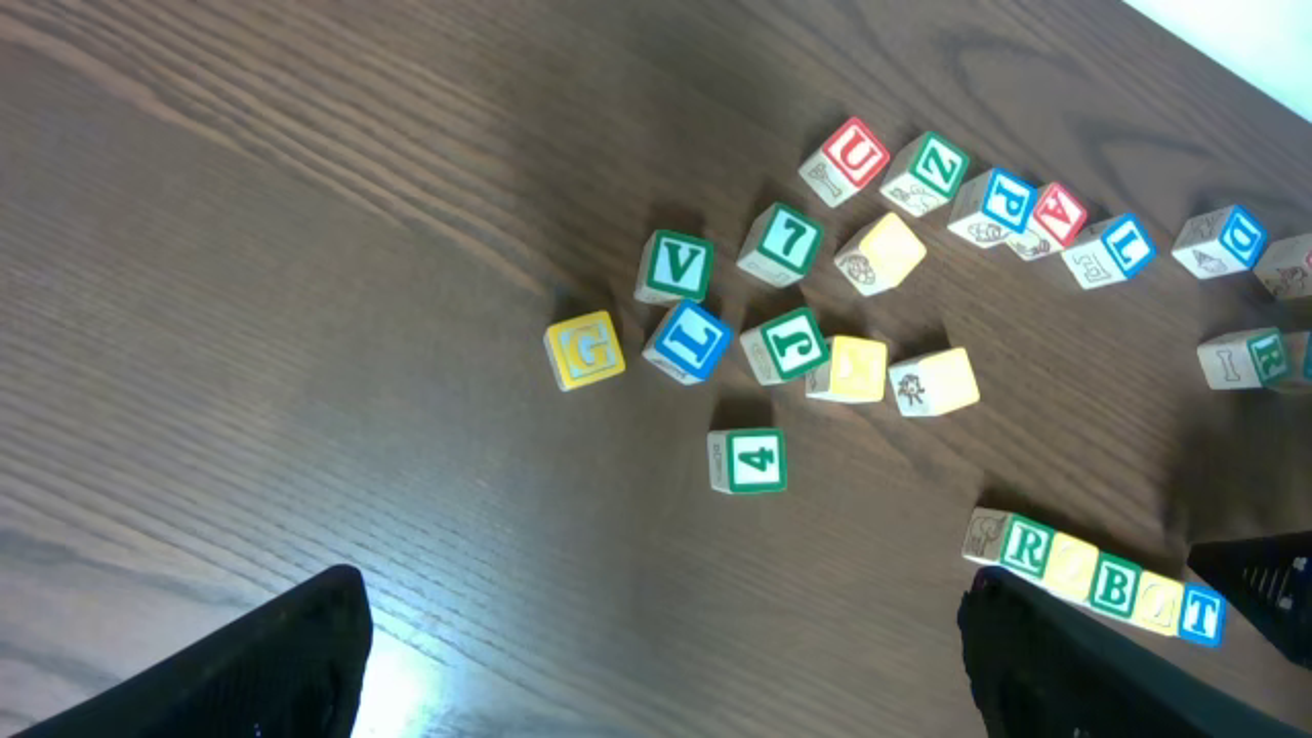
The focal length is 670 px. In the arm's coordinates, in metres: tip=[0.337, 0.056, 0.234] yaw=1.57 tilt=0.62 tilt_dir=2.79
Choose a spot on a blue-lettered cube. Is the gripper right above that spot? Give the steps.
Blue-lettered cube: pixel (685, 349)
Where the gripper would land: (539, 493)
Offset right in the image ≈ 0.065 m
Offset up in the image ≈ 0.070 m
Image right, in the arm's axes = (cos(yaw), sin(yaw)) = (cos(1.57), sin(1.57)) = (0.001, 1.000)
Image up, in the arm's axes = (-sin(yaw), cos(yaw)) = (-1.000, 0.001)
Move = offset right × image right + offset up × image up = 0.065 × (0.001, 1.000) + 0.070 × (-1.000, 0.001) = (-0.070, 0.065) m
New position = tip + move = (0.337, 0.056) + (-0.070, 0.065) = (0.267, 0.121) m
Distance to move = √((-0.070)² + 0.065²) = 0.096 m
Lined up (within 0.02 m)? 0.096 ≥ 0.02, so no
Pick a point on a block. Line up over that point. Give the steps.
Block: pixel (882, 255)
Where the gripper would land: (539, 493)
Offset right in the image ≈ 0.171 m
Offset up in the image ≈ 0.124 m
Image right, in the arm's axes = (cos(yaw), sin(yaw)) = (cos(1.57), sin(1.57)) = (0.001, 1.000)
Image up, in the arm's axes = (-sin(yaw), cos(yaw)) = (-1.000, 0.001)
Move = offset right × image right + offset up × image up = 0.171 × (0.001, 1.000) + 0.124 × (-1.000, 0.001) = (-0.124, 0.171) m
New position = tip + move = (0.337, 0.056) + (-0.124, 0.171) = (0.213, 0.227) m
Distance to move = √((-0.124)² + 0.171²) = 0.211 m
Lined up to begin with (within 0.02 m)? 0.211 ≥ 0.02, so no
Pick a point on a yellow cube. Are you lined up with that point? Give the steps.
Yellow cube: pixel (1159, 597)
Where the gripper would land: (539, 493)
Offset right in the image ≈ 0.341 m
Offset up in the image ≈ -0.058 m
Image right, in the arm's axes = (cos(yaw), sin(yaw)) = (cos(1.57), sin(1.57)) = (0.001, 1.000)
Image up, in the arm's axes = (-sin(yaw), cos(yaw)) = (-1.000, 0.001)
Move = offset right × image right + offset up × image up = 0.341 × (0.001, 1.000) + (-0.058) × (-1.000, 0.001) = (0.058, 0.341) m
New position = tip + move = (0.337, 0.056) + (0.058, 0.341) = (0.395, 0.397) m
Distance to move = √(0.058² + 0.341²) = 0.346 m
Lined up (within 0.02 m)? 0.346 ≥ 0.02, so no
